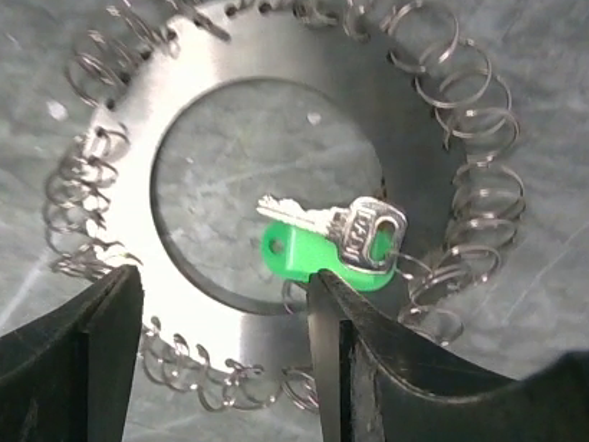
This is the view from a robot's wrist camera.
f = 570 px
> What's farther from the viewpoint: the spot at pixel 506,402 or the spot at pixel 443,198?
the spot at pixel 443,198
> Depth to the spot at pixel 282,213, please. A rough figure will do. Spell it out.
twenty centimetres
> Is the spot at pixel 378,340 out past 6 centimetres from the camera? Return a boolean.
true
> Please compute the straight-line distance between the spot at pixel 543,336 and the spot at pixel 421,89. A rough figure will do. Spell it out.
ten centimetres
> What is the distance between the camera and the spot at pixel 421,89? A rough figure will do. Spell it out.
nineteen centimetres
